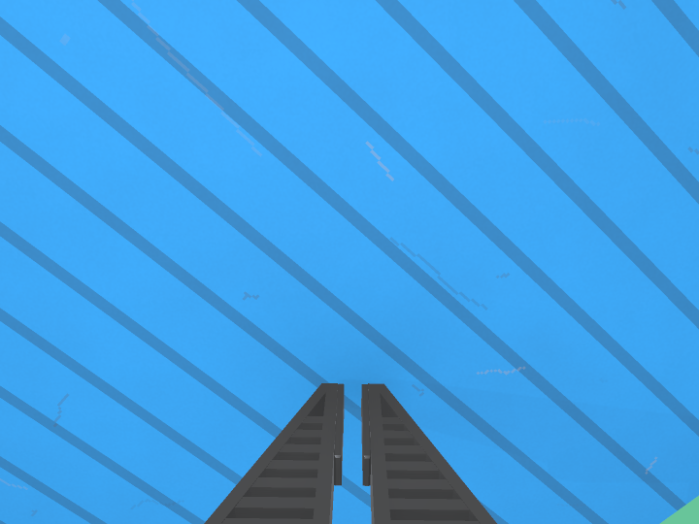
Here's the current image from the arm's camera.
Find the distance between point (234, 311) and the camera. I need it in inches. 5.6
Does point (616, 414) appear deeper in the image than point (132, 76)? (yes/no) yes
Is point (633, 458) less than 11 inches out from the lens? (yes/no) yes
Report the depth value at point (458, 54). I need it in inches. 4.8
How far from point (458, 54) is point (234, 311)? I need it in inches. 3.1
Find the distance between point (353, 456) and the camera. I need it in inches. 6.2
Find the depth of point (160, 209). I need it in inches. 5.2
